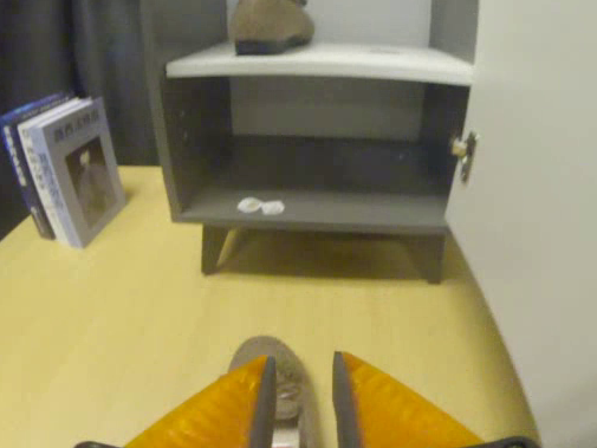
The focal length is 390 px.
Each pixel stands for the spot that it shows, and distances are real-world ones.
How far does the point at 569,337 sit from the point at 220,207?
1.391ft

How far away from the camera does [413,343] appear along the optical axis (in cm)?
45.7

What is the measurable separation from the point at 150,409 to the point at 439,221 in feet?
1.419

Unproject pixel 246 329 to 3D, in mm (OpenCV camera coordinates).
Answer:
(-67, 156, 480)

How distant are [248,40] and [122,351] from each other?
45.1cm

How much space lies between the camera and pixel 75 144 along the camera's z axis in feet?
1.862

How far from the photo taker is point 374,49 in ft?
1.605

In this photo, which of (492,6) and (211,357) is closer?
(492,6)

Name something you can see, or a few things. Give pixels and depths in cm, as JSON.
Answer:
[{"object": "small brass knob", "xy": [464, 149], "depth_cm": 38.7}, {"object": "wooden table", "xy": [71, 324], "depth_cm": 46.3}, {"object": "grey shoe cabinet", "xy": [187, 5], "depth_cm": 40.1}]

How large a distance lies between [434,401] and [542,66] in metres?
0.404

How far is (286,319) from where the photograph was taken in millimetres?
494

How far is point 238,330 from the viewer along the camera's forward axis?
47.8 cm

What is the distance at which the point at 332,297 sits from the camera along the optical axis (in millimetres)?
529

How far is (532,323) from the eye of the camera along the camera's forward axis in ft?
0.830

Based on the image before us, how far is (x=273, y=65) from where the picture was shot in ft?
1.204

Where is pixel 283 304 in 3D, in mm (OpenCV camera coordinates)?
(-21, 126, 518)

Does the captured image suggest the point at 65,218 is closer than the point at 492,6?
No

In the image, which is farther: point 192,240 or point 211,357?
point 192,240
